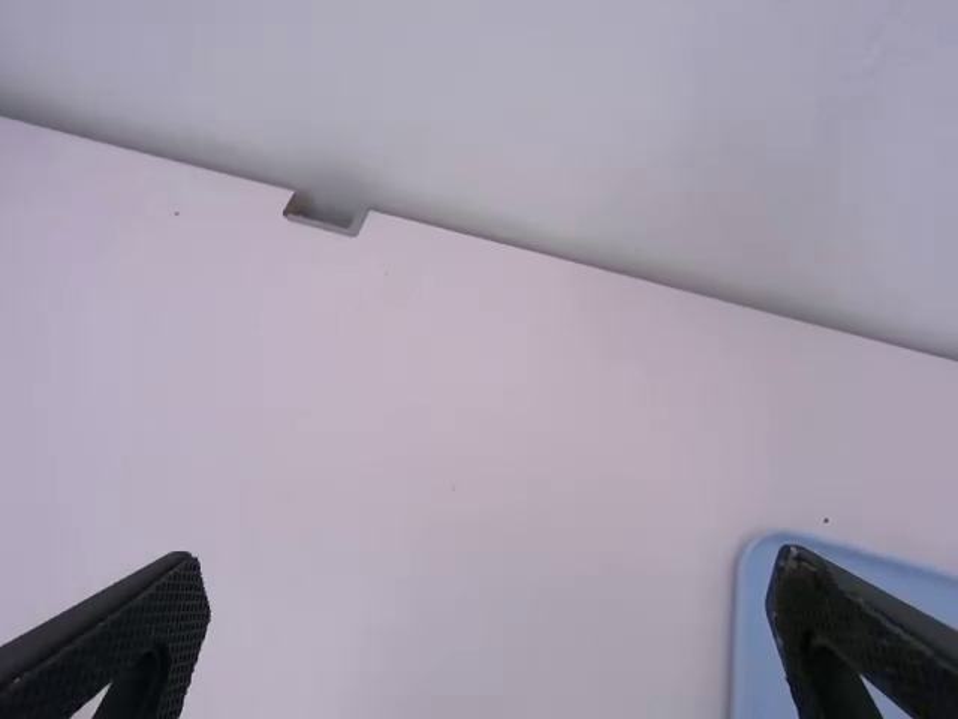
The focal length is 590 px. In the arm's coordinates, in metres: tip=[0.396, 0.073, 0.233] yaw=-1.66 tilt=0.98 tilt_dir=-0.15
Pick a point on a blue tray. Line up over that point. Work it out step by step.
Blue tray: pixel (759, 689)
Spot straight below the gripper: (446, 670)
Gap right in the picture ≈ 0.182 m
Gap up in the picture ≈ -0.011 m
Picture right, in the arm's axes = (cos(yaw), sin(yaw)) = (cos(-1.66), sin(-1.66)) = (-0.089, -0.996)
Picture up, in the arm's axes = (-sin(yaw), cos(yaw)) = (0.996, -0.089)
Move = gap right × picture right + gap up × picture up = 0.182 × (-0.089, -0.996) + (-0.011) × (0.996, -0.089) = (-0.027, -0.180) m
Target = tip + move = (0.396, 0.073) + (-0.027, -0.180) = (0.369, -0.107) m
Length of the move = √((-0.027)² + (-0.180)²) = 0.182 m
Lined up before the move (within 0.02 m)? 0.182 ≥ 0.02, so no
